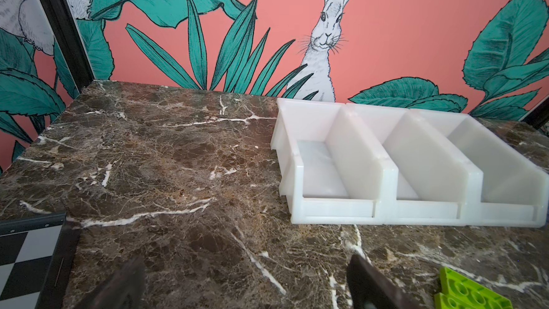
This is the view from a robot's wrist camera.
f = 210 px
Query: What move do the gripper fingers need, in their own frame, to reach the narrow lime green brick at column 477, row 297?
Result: right by 259 mm, down by 155 mm, forward by 73 mm
